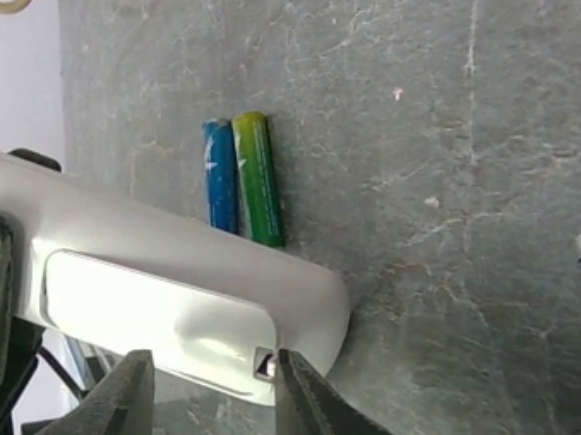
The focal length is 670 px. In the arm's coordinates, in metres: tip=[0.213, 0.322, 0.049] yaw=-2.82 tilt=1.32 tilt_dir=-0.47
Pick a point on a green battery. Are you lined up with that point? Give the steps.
Green battery: at (249, 127)
Where the gripper would land, going straight down: (373, 349)
Offset right in the picture ~ -0.056 m
Offset up in the picture ~ 0.058 m
Picture right, in the arm's axes = (cos(yaw), sin(yaw)) = (cos(-2.82), sin(-2.82)) = (-0.949, -0.316)
Picture up, in the arm's axes = (-sin(yaw), cos(yaw)) = (0.316, -0.949)
Move = offset right * picture right + offset up * picture up = -0.056 * (-0.949, -0.316) + 0.058 * (0.316, -0.949) = (0.071, -0.037) m
New position = tip + move = (0.213, 0.322) + (0.071, -0.037) = (0.284, 0.285) m
Length of the move = sqrt(0.071**2 + (-0.037)**2) = 0.080 m
Lined up (within 0.02 m)? 0.080 >= 0.02, so no
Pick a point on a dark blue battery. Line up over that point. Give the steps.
Dark blue battery: at (221, 192)
Where the gripper would land, going straight down: (373, 349)
Offset right in the picture ~ -0.083 m
Offset up in the picture ~ 0.038 m
Picture right, in the arm's axes = (cos(yaw), sin(yaw)) = (cos(-2.82), sin(-2.82)) = (-0.949, -0.316)
Picture up, in the arm's axes = (-sin(yaw), cos(yaw)) = (0.316, -0.949)
Move = offset right * picture right + offset up * picture up = -0.083 * (-0.949, -0.316) + 0.038 * (0.316, -0.949) = (0.091, -0.010) m
New position = tip + move = (0.213, 0.322) + (0.091, -0.010) = (0.304, 0.312) m
Length of the move = sqrt(0.091**2 + (-0.010)**2) = 0.092 m
Lined up already (within 0.02 m)? 0.092 >= 0.02, so no
